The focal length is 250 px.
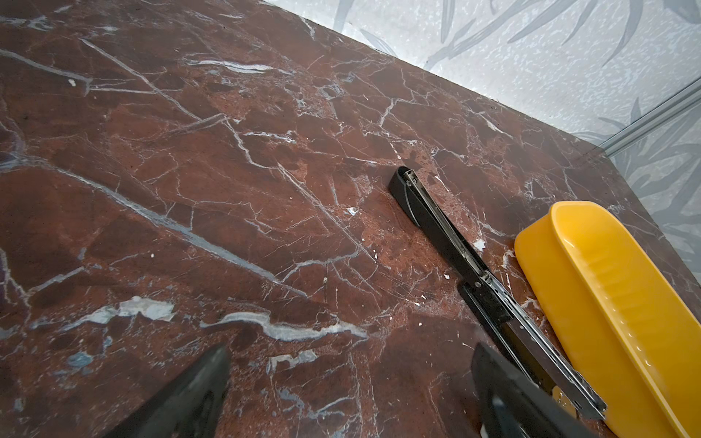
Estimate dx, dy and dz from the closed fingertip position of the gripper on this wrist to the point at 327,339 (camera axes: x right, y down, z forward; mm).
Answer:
(-17, 40, 103)

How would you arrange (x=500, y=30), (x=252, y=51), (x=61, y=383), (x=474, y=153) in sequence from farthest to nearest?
(x=500, y=30) → (x=474, y=153) → (x=252, y=51) → (x=61, y=383)

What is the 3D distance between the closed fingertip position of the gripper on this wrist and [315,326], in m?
0.113

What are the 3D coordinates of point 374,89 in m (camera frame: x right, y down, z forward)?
(0.040, -0.195, 0.401)

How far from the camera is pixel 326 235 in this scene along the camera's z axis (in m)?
0.242

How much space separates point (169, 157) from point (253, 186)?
0.075m

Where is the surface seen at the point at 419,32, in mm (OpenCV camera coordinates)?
(139, -345, 489)

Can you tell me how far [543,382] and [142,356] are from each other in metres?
0.336

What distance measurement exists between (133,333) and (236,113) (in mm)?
214

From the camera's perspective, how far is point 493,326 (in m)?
0.250

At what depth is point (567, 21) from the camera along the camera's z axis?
0.478 m

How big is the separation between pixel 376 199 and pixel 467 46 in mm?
440

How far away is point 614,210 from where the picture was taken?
51.1 centimetres

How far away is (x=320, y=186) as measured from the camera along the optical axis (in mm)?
268

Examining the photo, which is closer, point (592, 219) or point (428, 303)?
point (428, 303)

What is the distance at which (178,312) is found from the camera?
17.2cm

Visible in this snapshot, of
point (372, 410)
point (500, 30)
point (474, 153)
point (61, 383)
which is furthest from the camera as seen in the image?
point (500, 30)

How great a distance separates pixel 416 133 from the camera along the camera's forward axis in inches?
15.08

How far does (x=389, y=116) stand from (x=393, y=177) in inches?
5.37

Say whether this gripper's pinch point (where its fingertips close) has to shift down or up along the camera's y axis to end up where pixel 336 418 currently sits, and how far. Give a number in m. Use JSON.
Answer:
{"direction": "down", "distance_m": 0.082}

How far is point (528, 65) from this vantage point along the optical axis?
0.541 metres

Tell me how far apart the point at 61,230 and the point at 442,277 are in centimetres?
32.0

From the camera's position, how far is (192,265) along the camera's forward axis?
0.188 meters

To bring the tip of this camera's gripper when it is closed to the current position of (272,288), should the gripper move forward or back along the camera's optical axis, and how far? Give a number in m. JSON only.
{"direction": "forward", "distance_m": 0.107}

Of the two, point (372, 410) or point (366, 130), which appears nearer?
point (372, 410)

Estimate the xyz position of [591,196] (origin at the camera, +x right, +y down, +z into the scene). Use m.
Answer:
(0.496, -0.041, 0.504)
